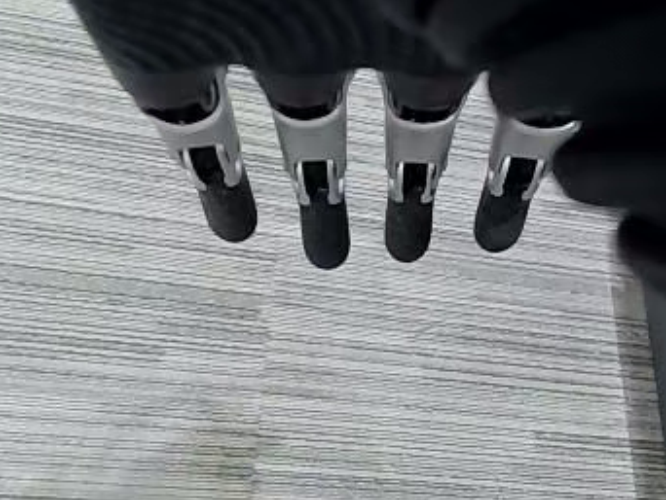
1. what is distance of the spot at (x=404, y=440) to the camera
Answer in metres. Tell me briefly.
Its depth is about 0.548 m.
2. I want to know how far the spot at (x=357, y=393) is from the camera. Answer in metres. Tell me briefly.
Its depth is about 0.562 m.
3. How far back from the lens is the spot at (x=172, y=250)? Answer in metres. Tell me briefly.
The camera is 0.595 m from the spot at (x=172, y=250).
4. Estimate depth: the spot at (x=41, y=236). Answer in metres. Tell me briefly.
That's 0.582 m.
